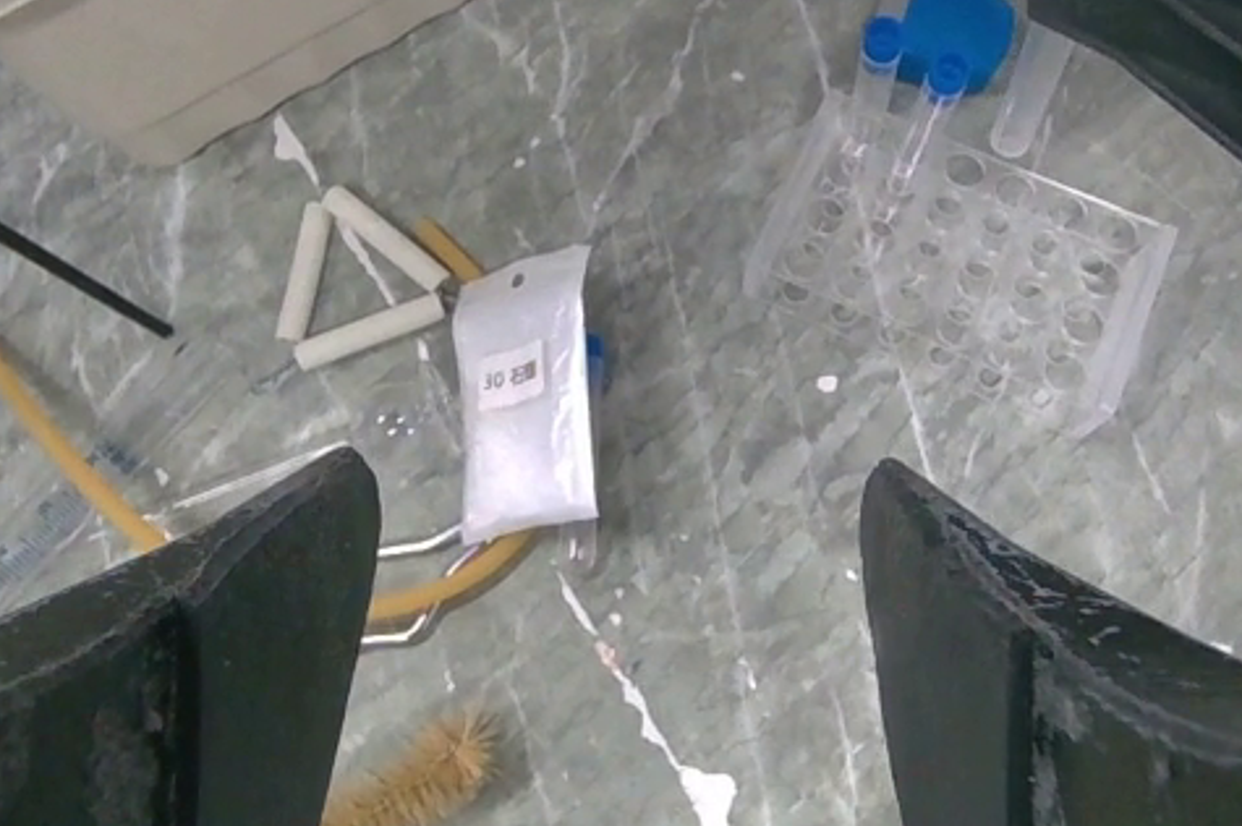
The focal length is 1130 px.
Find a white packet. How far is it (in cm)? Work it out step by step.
Position in the image: (516, 322)
Opposite edges: (519, 262), (529, 526)
Size in pixels = sqrt((529 - 519)^2 + (526 - 262)^2) = 264 px
Physical size: about 9.3 cm
Depth = focal length * physical size / size in pixels = 1130 * 9.3 / 264 = 39.8 cm
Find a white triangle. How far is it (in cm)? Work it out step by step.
Position in the image: (338, 207)
Opposite edges: (299, 361), (399, 231)
Size in pixels = sqrt((399 - 299)^2 + (361 - 231)^2) = 164 px
Physical size: about 5.9 cm
Depth = focal length * physical size / size in pixels = 1130 * 5.9 / 164 = 40.7 cm
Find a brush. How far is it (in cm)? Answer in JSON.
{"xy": [409, 795], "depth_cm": 34.8}
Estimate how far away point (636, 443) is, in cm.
40.2
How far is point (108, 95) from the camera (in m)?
0.37
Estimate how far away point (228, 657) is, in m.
0.10
